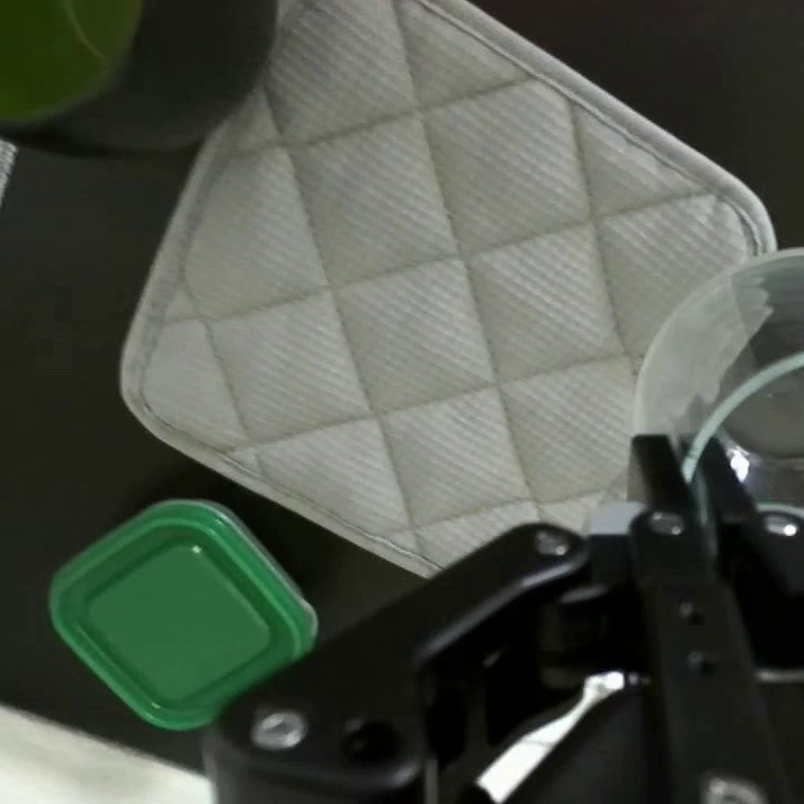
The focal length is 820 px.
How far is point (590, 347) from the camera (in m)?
0.32
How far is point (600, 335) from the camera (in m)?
0.32
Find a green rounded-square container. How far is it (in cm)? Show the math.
Position in the image: (183, 615)
Edges: (94, 674), (265, 551)
Apparent size = √((265 - 94)² + (674 - 551)²) = 211 px
True size ≈ 8.8 cm
Depth = focal length × true size / apparent size = 820 × 8.8 / 211 = 34.2 cm
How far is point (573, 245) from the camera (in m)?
0.31
